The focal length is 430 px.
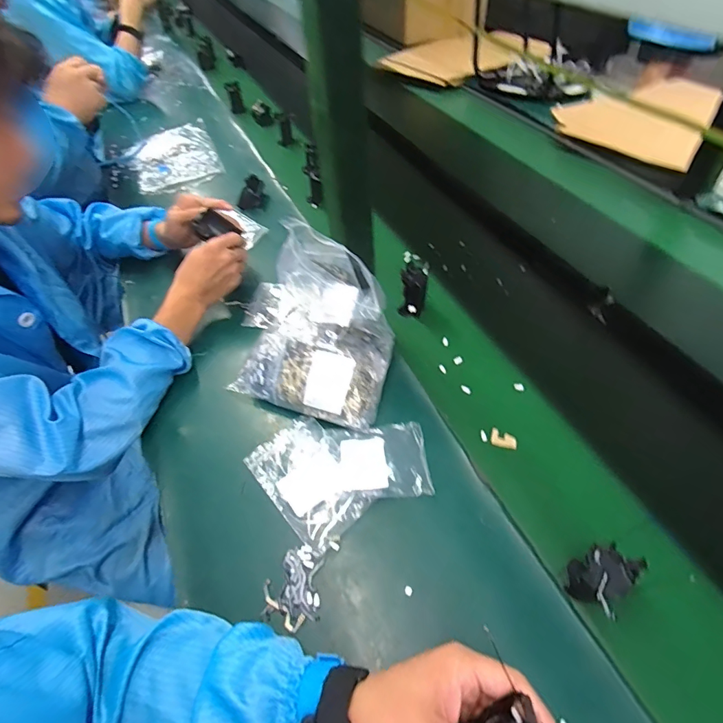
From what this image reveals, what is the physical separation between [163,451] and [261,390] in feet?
0.458

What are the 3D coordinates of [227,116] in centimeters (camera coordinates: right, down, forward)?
(-35.4, -64.5, 114.5)

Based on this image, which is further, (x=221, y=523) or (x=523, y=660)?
(x=221, y=523)

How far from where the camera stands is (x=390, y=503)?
474mm

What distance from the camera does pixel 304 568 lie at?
0.440m

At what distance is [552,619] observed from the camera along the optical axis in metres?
0.392

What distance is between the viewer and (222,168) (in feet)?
3.286

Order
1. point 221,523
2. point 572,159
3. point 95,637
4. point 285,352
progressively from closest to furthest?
point 95,637 → point 221,523 → point 285,352 → point 572,159

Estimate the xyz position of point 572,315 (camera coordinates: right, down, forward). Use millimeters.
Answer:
(353, -77, 728)

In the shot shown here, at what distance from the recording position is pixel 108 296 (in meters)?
1.005

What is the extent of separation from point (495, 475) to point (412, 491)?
0.122m

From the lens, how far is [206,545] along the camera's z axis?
1.517ft

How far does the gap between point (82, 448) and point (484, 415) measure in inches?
18.89

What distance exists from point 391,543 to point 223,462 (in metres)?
0.217

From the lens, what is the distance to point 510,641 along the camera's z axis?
0.390m

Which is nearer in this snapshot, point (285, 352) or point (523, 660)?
point (523, 660)

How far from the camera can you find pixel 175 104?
1.324 meters

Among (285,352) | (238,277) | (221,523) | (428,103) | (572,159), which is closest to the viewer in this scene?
(221,523)

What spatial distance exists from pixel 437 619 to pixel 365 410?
0.231 m

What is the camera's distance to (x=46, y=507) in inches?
27.17

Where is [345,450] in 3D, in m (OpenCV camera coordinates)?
(-0.019, 0.106, 0.519)

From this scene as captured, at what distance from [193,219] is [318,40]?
1.285 feet

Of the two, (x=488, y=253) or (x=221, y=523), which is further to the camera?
(x=488, y=253)
